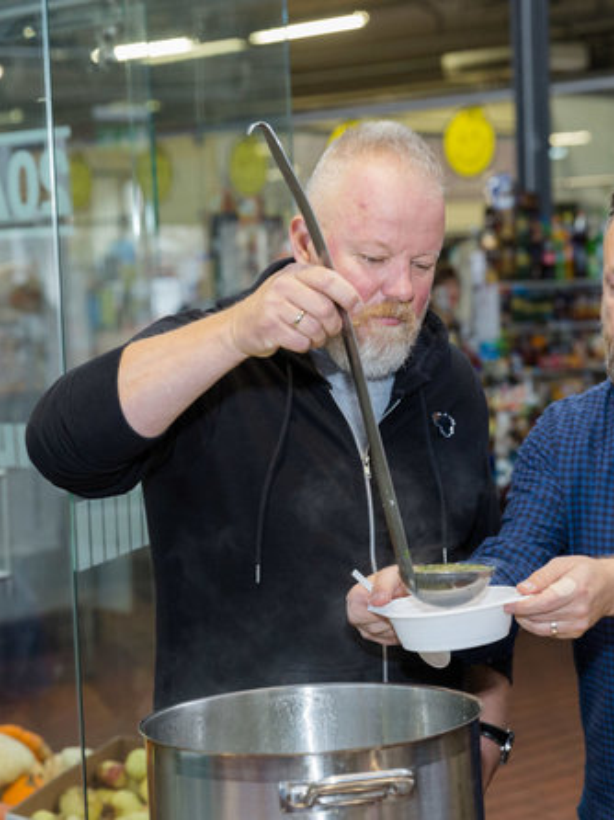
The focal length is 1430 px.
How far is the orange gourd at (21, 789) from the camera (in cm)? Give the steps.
Endpoints: (3, 803), (38, 775)
True size ≈ 11.2 cm
Size in pixels = √((38 − 3)² + (803 − 775)²) = 45 px
Distance from the camera = focal length × true size ÷ size in pixels = 1430 × 11.2 ÷ 45 = 355.9 cm
